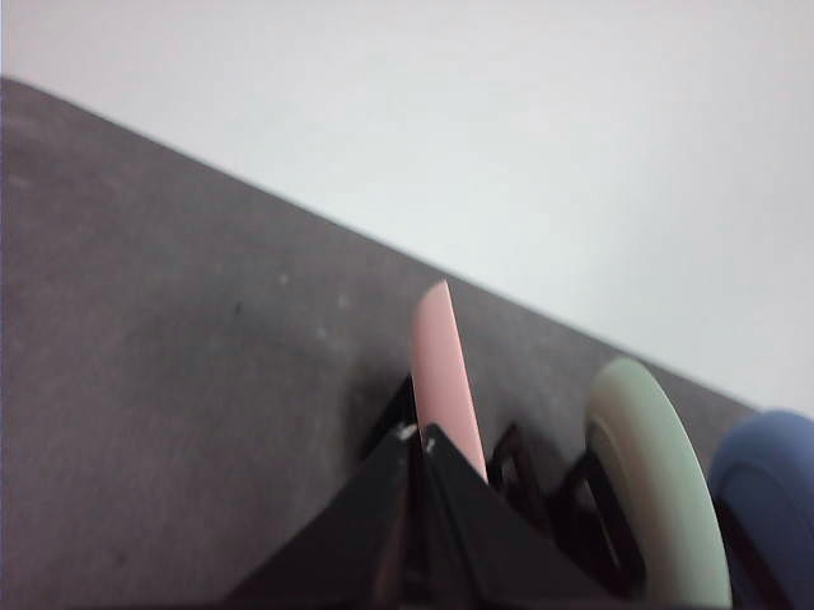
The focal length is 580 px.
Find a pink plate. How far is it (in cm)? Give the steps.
Location: (445, 383)
Opposite edges: (413, 391), (468, 380)
Span in pixels = sqrt((468 - 413)^2 + (391 - 380)^2) = 56 px
True span ≈ 2.9 cm
Depth = focal length * true span / span in pixels = 580 * 2.9 / 56 = 30.0 cm
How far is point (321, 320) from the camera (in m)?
0.542
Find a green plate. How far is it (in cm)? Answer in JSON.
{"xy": [655, 483], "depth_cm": 32.0}
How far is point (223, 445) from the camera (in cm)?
37.1
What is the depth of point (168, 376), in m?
0.397
